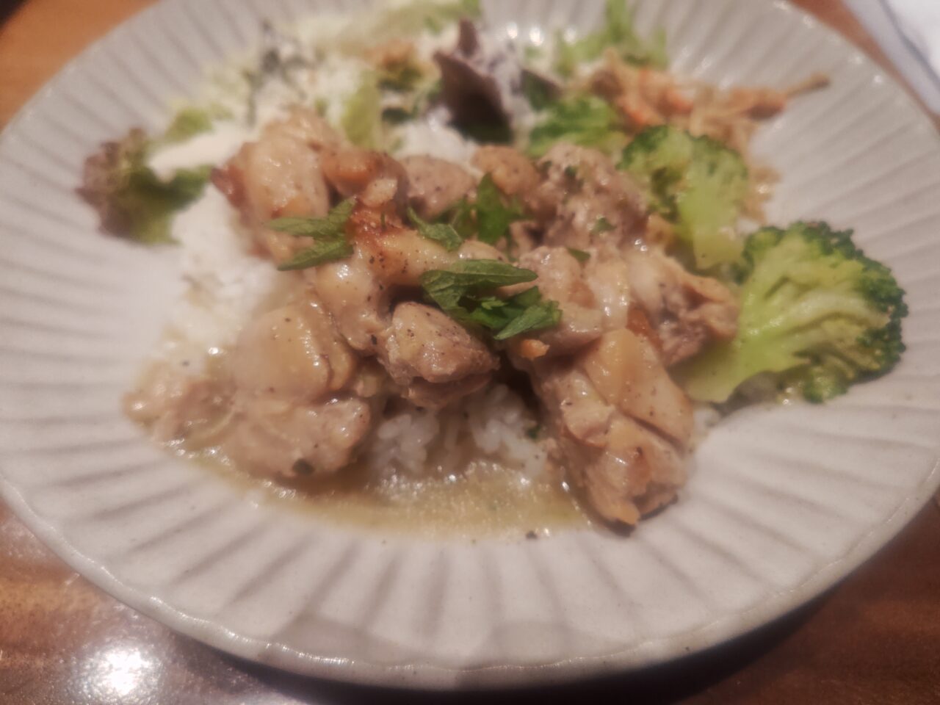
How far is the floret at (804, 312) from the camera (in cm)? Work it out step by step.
Edge pixels: (679, 367), (892, 367)
True span ≈ 4.6 cm
Span in pixels = 892 − 679 = 213 px
Focal length ≈ 620 px
Distance from the camera = focal length × true span / span in pixels = 620 × 4.6 / 213 = 13.4 cm
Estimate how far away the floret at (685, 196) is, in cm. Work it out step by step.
Edge pixels: (641, 131), (738, 259)
True span ≈ 4.0 cm
Span in pixels = √((738 − 641)² + (259 − 131)²) = 161 px
Distance from the camera = focal length × true span / span in pixels = 620 × 4.0 / 161 = 15.4 cm
